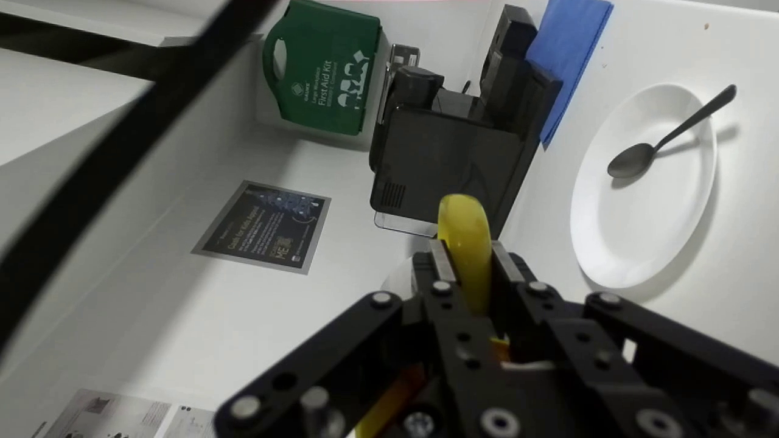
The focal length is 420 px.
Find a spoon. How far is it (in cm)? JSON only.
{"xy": [634, 159], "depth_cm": 38.7}
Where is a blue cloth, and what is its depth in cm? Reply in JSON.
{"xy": [574, 20], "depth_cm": 60.6}
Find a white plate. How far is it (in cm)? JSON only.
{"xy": [634, 215], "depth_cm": 38.8}
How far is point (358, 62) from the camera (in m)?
1.183
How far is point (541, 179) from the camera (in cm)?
61.8
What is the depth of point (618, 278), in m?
0.379
